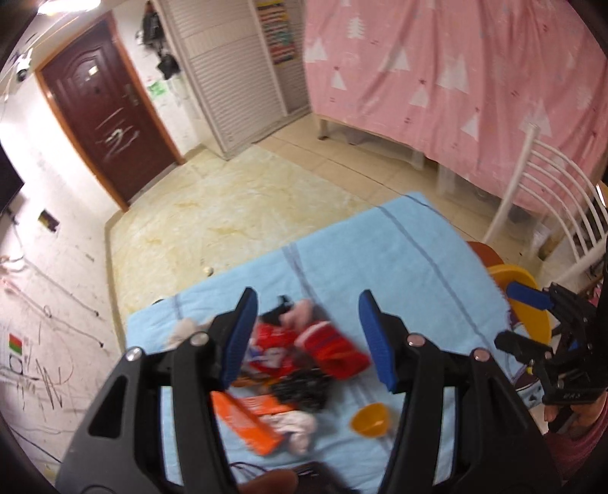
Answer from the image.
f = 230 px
The distance between the lens and the spot at pixel (379, 148) is one hundred fifty-eight centimetres.
The distance between the lens and the spot at pixel (300, 349) is twenty-two centimetres.
The distance between the lens and the spot at pixel (371, 319) is ten centimetres.
The distance between the lens and the spot at pixel (340, 421) is twenty centimetres.
The distance between the lens and the spot at pixel (221, 68) is one hundred forty-three centimetres.
The distance between the lens and the spot at pixel (293, 250) is thirty-five centimetres.
